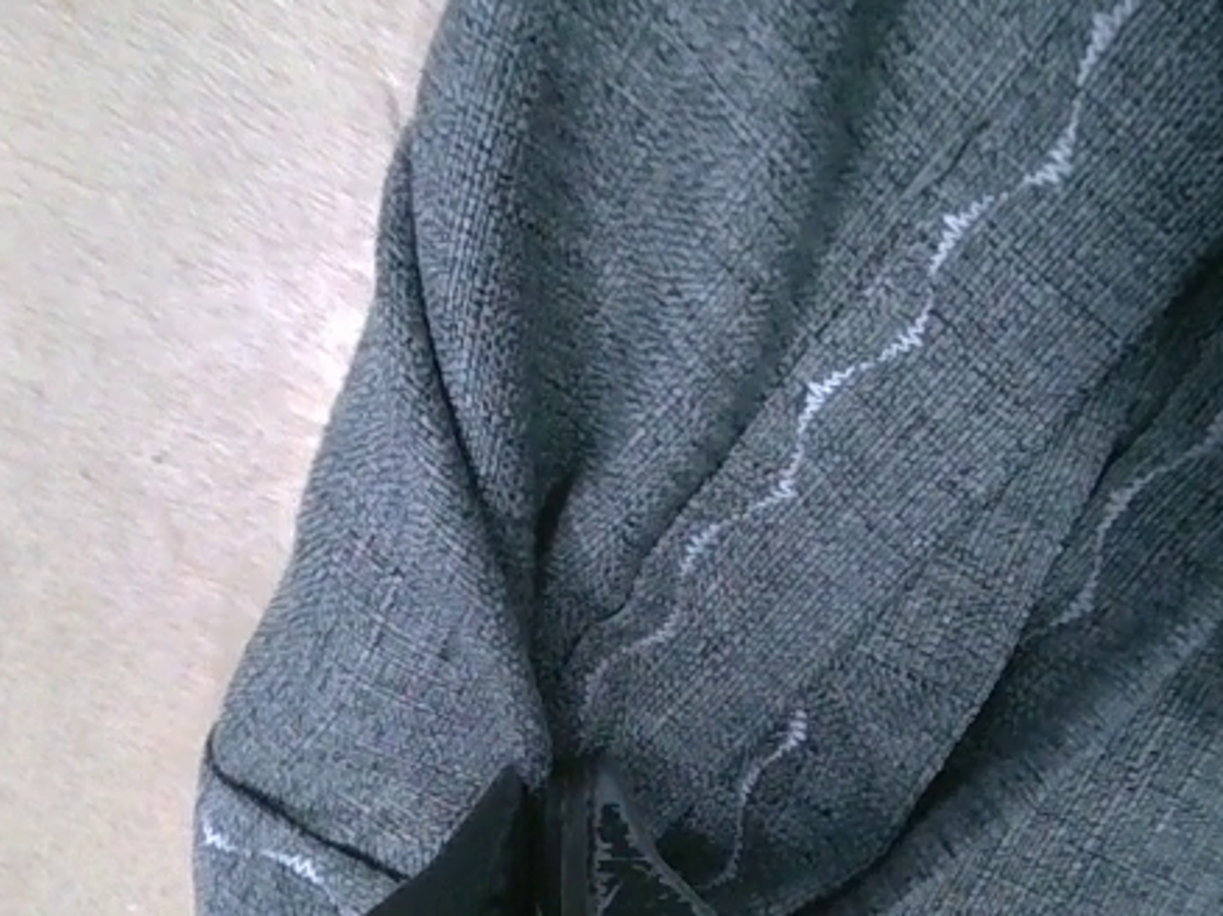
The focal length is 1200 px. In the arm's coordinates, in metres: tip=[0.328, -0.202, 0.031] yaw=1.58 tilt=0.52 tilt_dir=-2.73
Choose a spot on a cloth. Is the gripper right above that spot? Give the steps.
Cloth: at (786, 512)
Where the gripper would land: (597, 720)
Offset right in the image ≈ 0.025 m
Offset up in the image ≈ 0.034 m
Image right, in the arm's axes = (cos(yaw), sin(yaw)) = (cos(1.58), sin(1.58)) = (-0.009, 1.000)
Image up, in the arm's axes = (-sin(yaw), cos(yaw)) = (-1.000, -0.009)
Move = offset right × image right + offset up × image up = 0.025 × (-0.009, 1.000) + 0.034 × (-1.000, -0.009) = (-0.034, 0.025) m
Goal = tip + move = (0.328, -0.202) + (-0.034, 0.025) = (0.294, -0.177) m
Length of the move = √((-0.034)² + 0.025²) = 0.042 m
Lined up (within 0.02 m)? 0.042 ≥ 0.02, so no
